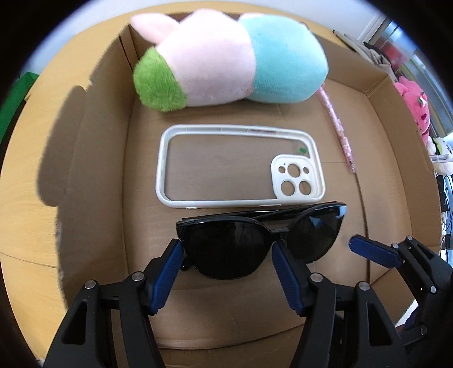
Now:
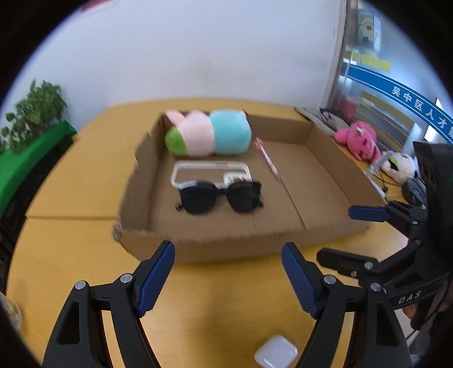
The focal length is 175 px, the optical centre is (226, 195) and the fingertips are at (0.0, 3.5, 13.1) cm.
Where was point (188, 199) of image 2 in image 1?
[202, 242]
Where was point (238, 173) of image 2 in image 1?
[297, 155]
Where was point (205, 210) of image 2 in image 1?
[243, 275]
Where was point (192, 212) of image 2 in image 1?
[213, 275]
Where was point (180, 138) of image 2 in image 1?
[167, 76]
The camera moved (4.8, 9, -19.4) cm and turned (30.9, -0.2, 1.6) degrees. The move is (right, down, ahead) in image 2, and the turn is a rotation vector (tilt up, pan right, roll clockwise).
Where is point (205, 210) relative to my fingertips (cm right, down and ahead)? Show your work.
Same point in image 1: (243, 275)
Lens distortion: small
Corrected for the turn = (243, 275) rotated by (-30.9, 0.2, -1.6) degrees = (260, 448)
Shift in y = 448 - 210 = 238 px
Pixels from centre = 448 - 195 = 253 px
Depth = (focal length * move down - pixels from centre * move ahead) / shift = (175 * 9 - 253 * (-19.4)) / 238 = (1575 - (-4908.2)) / 238 = 6483.2 / 238 = 27.2 cm
Right of the camera = (x - centre x) * depth / focal length = (205 - 226) * 27.2 / 175 = -3.3 cm
Down from the camera = (y - centre y) * depth / focal length = (210 - 195) * 27.2 / 175 = 2.3 cm
Offset = (right, down, depth) - fingertips = (-3.3, 2.3, 27.2) - (0.0, 3.5, 13.1) = (-3.3, -1.2, 14.1) cm
Between the fingers? no
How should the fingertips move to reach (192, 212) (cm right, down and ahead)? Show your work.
Same point in image 1: (213, 275)
Lens distortion: small
Corrected for the turn = (213, 275) rotated by (-30.9, 0.2, -1.6) degrees = (211, 450)
Shift in y = 450 - 212 = 238 px
Pixels from centre = 450 - 195 = 255 px
Depth = (focal length * move down - pixels from centre * move ahead) / shift = (175 * 9 - 255 * (-19.4)) / 238 = (1575 - (-4947)) / 238 = 6522 / 238 = 27.4 cm
Right of the camera: about -5.5 cm
Down from the camera: about 2.7 cm
Offset = (right, down, depth) - fingertips = (-5.5, 2.7, 27.4) - (0.0, 3.5, 13.1) = (-5.5, -0.8, 14.3) cm
Between the fingers? no
